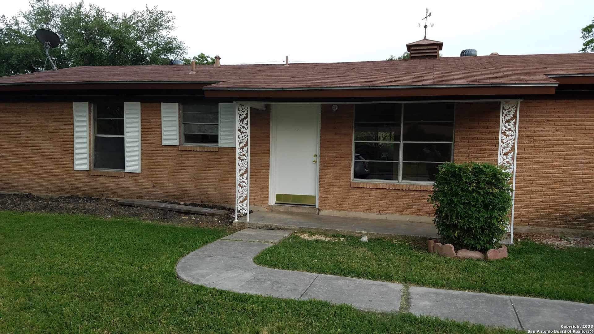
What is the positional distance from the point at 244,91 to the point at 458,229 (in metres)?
4.36

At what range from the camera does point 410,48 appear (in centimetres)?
1064

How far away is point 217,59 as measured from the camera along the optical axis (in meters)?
12.0

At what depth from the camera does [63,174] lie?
406 inches

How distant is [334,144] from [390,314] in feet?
16.5

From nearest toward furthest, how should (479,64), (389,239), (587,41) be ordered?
(389,239) → (479,64) → (587,41)

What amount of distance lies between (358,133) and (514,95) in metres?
3.09

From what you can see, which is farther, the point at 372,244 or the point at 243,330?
the point at 372,244

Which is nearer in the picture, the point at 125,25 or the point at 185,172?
the point at 185,172

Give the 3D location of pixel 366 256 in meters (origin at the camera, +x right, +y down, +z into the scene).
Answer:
(1.03, 1.33, 5.89)

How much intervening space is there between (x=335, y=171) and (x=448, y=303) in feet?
15.3

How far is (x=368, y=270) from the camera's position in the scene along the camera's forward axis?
515 cm

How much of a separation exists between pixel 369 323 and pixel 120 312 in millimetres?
2437

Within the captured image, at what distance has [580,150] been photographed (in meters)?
7.35

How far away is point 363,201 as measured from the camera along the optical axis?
8477 millimetres

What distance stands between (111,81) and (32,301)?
6.14 m

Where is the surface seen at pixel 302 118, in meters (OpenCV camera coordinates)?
(0.13, -1.10, 8.92)

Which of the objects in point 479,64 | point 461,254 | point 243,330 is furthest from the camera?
point 479,64

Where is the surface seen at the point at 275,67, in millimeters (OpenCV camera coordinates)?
(-591, -2693, 10742)

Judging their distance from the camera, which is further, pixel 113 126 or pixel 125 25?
pixel 125 25

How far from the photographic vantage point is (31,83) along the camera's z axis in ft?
31.0

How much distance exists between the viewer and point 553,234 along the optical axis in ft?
24.7

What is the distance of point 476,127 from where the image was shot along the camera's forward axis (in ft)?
25.7
